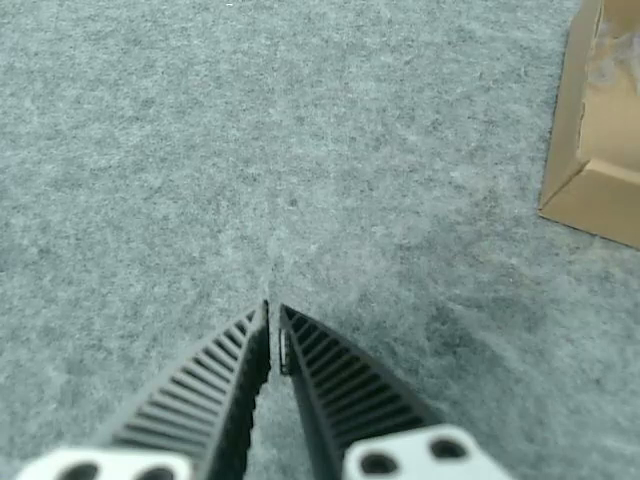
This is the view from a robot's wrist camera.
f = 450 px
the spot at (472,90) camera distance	23.2 cm
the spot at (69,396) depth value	16.2 cm
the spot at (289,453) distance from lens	15.5 cm
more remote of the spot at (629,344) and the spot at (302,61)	The spot at (302,61)
